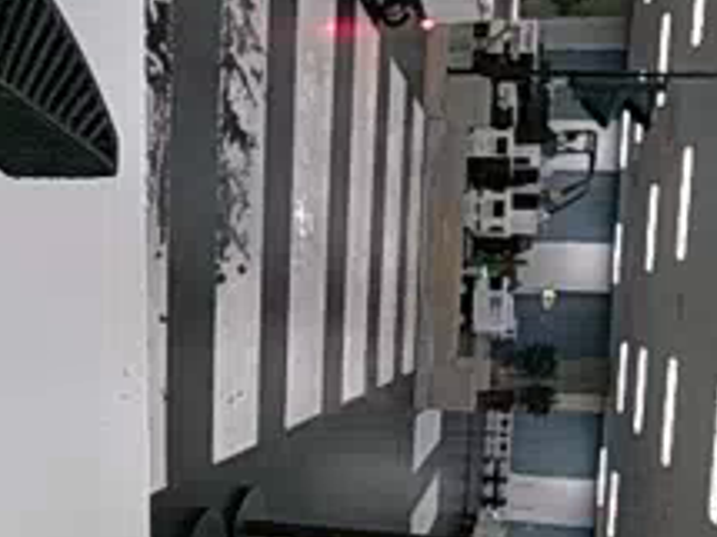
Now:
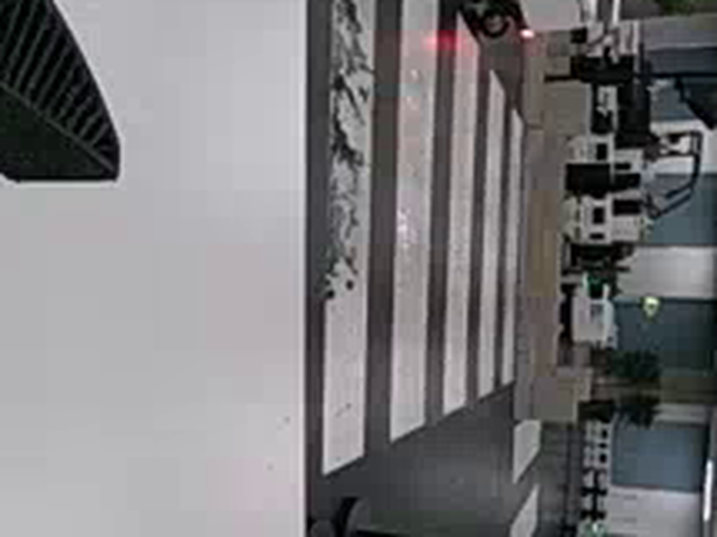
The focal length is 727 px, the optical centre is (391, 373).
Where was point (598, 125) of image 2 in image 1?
[498, 119]
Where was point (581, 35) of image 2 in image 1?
[483, 29]
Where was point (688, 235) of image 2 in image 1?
[584, 230]
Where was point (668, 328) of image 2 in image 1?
[566, 320]
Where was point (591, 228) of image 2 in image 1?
[491, 221]
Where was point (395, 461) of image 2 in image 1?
[290, 450]
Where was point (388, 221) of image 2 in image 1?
[283, 206]
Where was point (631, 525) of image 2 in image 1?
[531, 511]
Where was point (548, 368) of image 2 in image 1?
[448, 358]
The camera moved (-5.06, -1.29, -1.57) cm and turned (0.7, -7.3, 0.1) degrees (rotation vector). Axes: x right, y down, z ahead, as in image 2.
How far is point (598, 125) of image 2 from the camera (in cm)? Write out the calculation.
Match in image 1: (498, 119)
Lens distortion: small
Without the rotation = (498, 119) rotated by (-0.7, 7.3, -0.1) degrees = (594, 122)
Shift in x = 594 − 598 = -4 px, too small to triangulate
Estimated depth ≈ 852.4 cm
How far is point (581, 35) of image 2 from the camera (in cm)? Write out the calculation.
Match in image 1: (483, 29)
Lens distortion: small
Without the rotation = (483, 29) rotated by (-0.7, 7.3, -0.1) degrees = (578, 31)
Shift in y = 31 − 35 = -4 px, too small to triangulate
Estimated depth ≈ 673.2 cm
